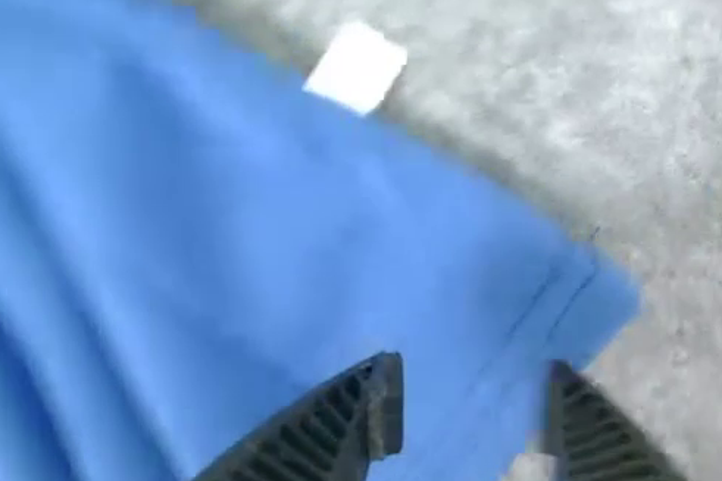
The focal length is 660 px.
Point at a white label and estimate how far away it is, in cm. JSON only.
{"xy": [353, 66], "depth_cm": 14.1}
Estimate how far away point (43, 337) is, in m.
0.14
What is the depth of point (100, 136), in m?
0.14
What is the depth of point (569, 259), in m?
0.15
